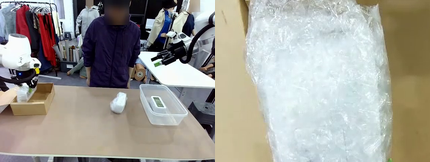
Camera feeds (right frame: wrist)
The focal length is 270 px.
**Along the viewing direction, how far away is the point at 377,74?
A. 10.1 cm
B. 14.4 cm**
A. 10.1 cm

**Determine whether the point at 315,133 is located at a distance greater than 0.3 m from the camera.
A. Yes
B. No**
B. No

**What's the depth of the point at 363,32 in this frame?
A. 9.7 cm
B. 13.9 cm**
A. 9.7 cm

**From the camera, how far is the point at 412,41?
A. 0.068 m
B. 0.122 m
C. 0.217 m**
C. 0.217 m

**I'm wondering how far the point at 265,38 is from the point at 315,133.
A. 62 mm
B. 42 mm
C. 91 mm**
B. 42 mm

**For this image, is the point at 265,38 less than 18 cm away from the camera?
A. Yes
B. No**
A. Yes

